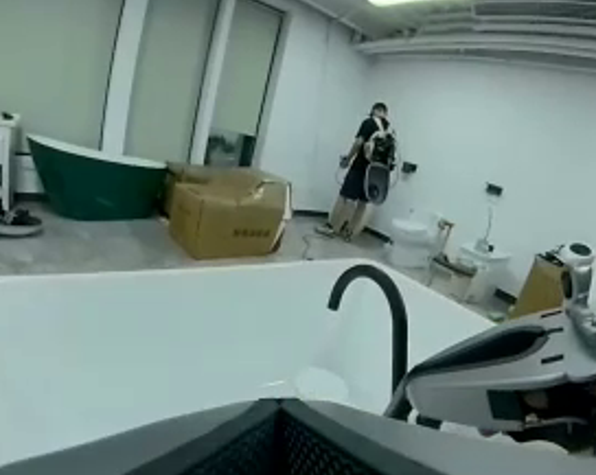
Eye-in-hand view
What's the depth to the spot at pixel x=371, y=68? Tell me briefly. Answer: 14.7 ft or so.
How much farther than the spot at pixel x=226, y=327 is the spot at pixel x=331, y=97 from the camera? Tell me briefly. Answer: The spot at pixel x=331, y=97 is farther by 10.7 ft.
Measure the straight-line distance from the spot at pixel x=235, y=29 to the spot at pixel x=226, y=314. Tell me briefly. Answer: Looks like 11.6 ft.
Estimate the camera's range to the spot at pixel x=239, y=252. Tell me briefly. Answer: Around 8.7 ft.
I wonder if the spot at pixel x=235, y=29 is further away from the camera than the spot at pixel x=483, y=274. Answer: Yes
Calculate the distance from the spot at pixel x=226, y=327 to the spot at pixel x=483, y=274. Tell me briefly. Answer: Somewhere around 8.7 ft.
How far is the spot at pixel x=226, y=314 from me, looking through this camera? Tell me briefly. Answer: Its depth is about 3.3 ft.
